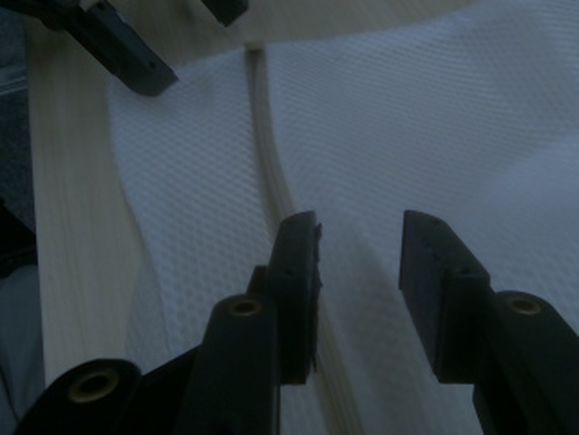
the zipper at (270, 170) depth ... 0.182 m
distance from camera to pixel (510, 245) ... 0.151 m
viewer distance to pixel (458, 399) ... 0.134 m
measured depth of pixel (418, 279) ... 0.090 m
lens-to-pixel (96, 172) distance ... 0.195 m
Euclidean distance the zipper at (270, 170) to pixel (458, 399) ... 0.119 m
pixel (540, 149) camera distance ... 0.172 m
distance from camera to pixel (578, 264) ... 0.144 m
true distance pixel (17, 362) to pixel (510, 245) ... 0.248 m
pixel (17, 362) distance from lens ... 0.215 m
